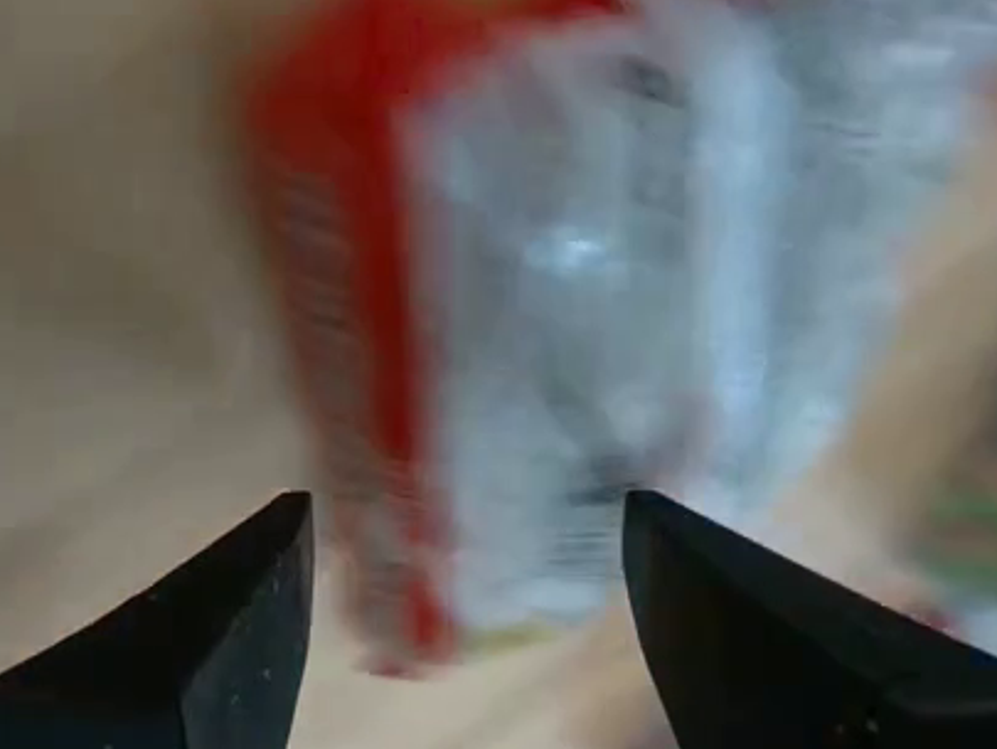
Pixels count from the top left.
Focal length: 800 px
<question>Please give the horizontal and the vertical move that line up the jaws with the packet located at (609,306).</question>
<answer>1.8 cm right and 2.6 cm up</answer>
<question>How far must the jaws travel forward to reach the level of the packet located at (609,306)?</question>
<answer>1.4 cm</answer>
